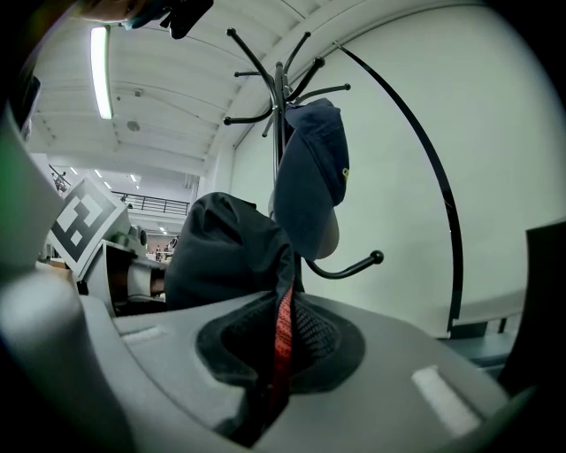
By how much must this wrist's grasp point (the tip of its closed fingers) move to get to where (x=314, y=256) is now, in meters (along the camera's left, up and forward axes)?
(-0.040, 0.018, 0.038)

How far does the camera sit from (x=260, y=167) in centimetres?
109.8

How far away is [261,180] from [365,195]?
2.693 ft

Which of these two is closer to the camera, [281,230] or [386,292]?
[281,230]

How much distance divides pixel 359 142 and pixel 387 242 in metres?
0.42

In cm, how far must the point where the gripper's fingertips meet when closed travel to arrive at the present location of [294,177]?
10.0

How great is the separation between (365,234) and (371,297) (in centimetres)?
23.0

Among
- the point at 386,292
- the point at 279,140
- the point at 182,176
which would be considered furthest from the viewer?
the point at 182,176

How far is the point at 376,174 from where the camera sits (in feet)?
1.39

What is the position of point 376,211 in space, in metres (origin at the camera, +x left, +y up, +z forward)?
(-0.326, 0.050, 0.419)

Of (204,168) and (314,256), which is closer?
(314,256)

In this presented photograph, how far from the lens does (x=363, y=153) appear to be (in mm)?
462

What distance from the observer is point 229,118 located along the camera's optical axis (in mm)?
254

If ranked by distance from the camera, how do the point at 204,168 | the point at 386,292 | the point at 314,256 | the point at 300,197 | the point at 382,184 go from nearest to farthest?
the point at 300,197, the point at 314,256, the point at 386,292, the point at 382,184, the point at 204,168

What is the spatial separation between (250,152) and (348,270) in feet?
4.94

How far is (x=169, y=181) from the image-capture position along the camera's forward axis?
5309mm

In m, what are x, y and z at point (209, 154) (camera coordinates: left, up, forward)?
(1.395, 1.308, 2.110)

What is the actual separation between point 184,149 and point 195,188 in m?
4.38

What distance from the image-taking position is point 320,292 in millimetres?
541

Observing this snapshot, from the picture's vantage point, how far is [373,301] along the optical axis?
0.38m

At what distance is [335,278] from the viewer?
0.17 metres

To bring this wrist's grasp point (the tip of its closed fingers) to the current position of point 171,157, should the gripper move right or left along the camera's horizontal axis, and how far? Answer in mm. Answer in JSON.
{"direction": "left", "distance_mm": 2236}

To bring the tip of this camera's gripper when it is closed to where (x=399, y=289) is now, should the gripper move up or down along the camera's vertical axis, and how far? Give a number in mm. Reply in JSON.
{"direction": "down", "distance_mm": 155}

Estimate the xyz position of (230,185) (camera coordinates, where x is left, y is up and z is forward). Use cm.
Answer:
(71.0, 52.0, 164.0)

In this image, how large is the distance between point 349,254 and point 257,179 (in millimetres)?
947

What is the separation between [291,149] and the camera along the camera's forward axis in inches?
4.70
